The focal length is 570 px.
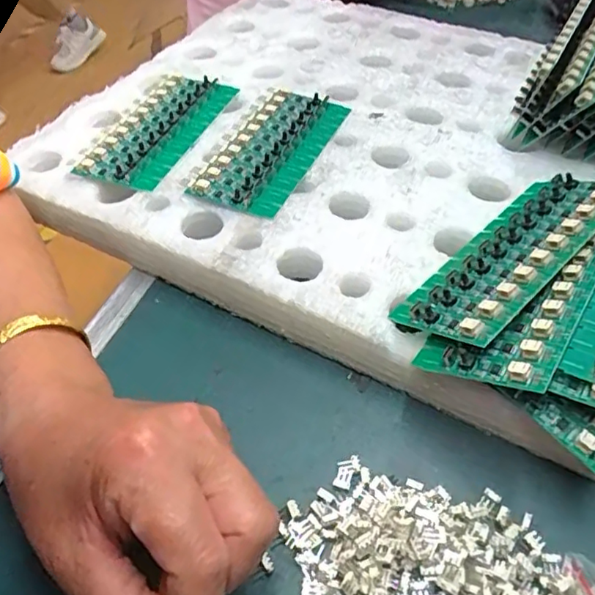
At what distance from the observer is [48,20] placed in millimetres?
2137

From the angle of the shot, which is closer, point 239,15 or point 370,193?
point 370,193

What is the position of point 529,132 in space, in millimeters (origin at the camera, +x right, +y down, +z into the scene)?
(158, -112, 390)

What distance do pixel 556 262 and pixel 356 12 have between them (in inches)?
15.11

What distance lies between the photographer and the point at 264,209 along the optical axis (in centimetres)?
35.3

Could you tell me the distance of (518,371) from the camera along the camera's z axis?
0.239 meters

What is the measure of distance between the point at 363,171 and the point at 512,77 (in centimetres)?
17.8

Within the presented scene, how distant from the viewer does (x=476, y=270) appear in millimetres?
294

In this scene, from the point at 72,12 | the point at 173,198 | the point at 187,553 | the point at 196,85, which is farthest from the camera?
the point at 72,12

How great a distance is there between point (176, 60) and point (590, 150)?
334 mm

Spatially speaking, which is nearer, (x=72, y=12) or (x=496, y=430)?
(x=496, y=430)

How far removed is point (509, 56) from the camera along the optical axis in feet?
1.570

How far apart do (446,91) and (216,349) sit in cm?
27.9

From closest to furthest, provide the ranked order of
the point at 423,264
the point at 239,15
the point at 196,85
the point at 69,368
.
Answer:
the point at 69,368
the point at 423,264
the point at 196,85
the point at 239,15

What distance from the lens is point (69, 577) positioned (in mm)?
194

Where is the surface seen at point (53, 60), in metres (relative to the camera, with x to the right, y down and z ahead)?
(-0.922, -0.897, 2.162)

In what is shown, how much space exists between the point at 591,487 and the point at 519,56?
361 millimetres

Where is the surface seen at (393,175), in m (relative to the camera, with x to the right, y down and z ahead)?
(0.064, -0.081, 0.378)

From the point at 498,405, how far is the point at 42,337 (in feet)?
0.706

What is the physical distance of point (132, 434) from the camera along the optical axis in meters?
0.191

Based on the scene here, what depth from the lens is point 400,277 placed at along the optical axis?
1.038ft

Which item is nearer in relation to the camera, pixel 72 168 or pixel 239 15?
pixel 72 168

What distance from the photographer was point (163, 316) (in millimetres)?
345
